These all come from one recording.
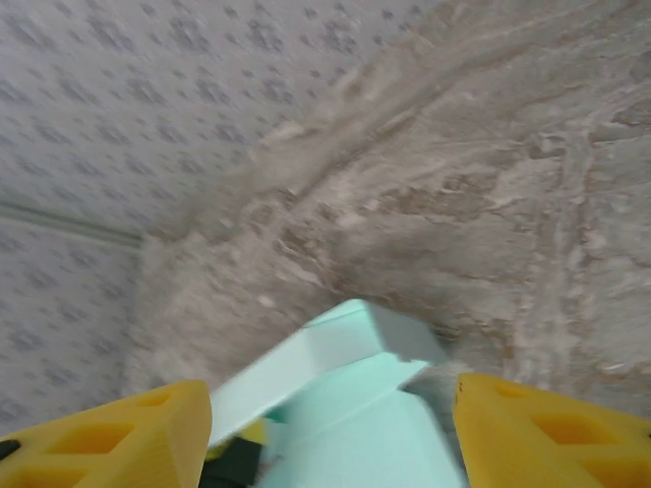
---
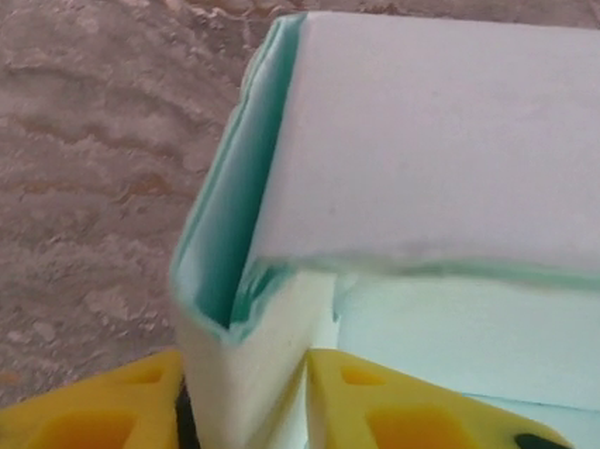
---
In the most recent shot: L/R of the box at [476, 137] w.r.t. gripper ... Right.
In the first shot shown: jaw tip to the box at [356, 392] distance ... 27 cm.
